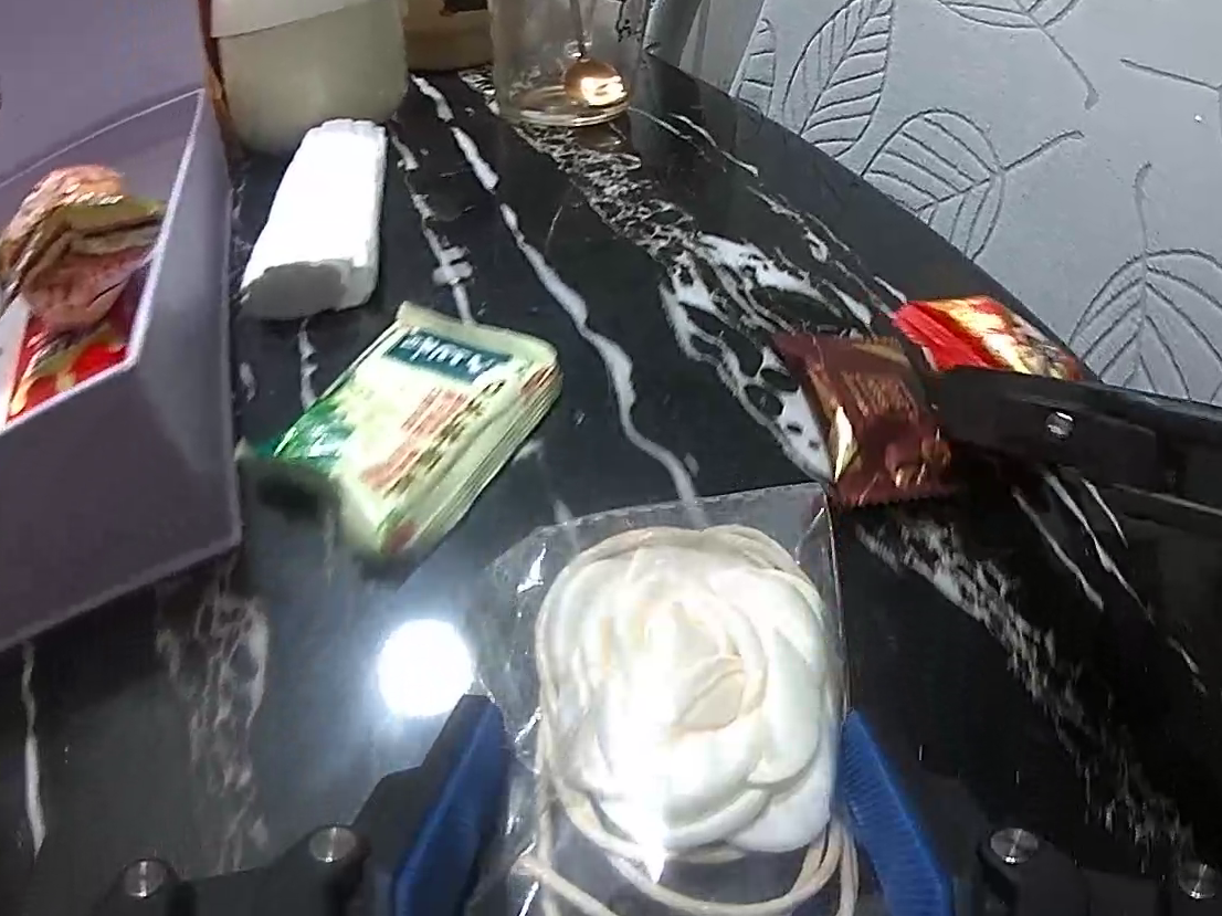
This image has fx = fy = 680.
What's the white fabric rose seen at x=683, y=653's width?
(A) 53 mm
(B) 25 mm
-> (A) 53 mm
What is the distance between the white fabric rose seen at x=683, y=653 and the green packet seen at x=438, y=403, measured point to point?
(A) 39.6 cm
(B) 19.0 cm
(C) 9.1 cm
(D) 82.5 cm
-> (C) 9.1 cm
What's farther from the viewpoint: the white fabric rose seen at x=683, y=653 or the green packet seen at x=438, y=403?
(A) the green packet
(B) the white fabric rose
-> (A) the green packet
